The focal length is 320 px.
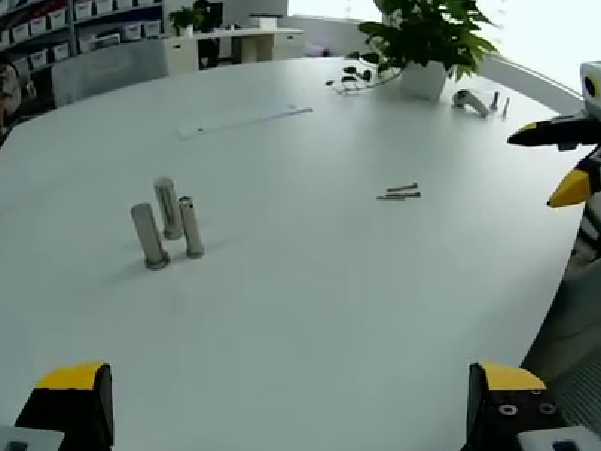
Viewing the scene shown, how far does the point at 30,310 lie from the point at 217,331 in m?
0.20

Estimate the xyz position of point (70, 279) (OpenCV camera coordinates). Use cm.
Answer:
(-23.3, 5.4, 25.5)

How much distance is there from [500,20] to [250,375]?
8.919ft

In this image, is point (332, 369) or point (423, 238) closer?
point (332, 369)

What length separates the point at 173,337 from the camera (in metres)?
0.22

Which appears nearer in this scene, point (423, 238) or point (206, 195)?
point (423, 238)

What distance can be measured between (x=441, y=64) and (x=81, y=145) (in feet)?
2.98

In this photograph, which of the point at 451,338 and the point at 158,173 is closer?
the point at 451,338

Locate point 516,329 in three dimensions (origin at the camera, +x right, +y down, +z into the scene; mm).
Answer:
(211, 99, 240)

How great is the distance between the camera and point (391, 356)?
0.736 feet

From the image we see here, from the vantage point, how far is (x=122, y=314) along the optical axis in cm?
23.4

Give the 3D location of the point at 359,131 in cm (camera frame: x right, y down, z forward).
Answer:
(11.3, -17.8, 57.3)

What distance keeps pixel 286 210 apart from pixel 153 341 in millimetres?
207

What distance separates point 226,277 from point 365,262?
133 mm

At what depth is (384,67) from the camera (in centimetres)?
76.2

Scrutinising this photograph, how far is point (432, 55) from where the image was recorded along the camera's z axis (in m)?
0.71

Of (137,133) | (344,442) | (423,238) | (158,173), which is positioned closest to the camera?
(344,442)

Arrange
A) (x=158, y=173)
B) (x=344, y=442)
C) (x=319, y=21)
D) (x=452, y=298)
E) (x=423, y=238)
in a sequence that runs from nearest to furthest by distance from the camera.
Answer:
(x=344, y=442) < (x=452, y=298) < (x=423, y=238) < (x=158, y=173) < (x=319, y=21)

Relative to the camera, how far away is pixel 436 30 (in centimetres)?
67.9

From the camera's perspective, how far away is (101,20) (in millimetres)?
3339

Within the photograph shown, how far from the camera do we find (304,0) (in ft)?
10.81

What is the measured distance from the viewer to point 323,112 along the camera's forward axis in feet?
2.12

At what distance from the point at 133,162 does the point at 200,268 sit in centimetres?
27.2
